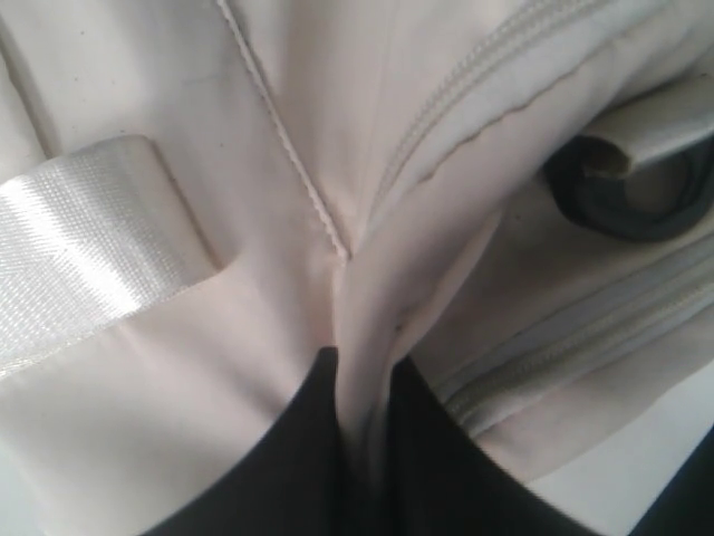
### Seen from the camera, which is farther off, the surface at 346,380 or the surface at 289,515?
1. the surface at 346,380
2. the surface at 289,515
1. the surface at 346,380

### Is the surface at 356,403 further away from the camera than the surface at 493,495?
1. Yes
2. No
1. Yes

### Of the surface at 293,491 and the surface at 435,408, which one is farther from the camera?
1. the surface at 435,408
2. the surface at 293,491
1. the surface at 435,408

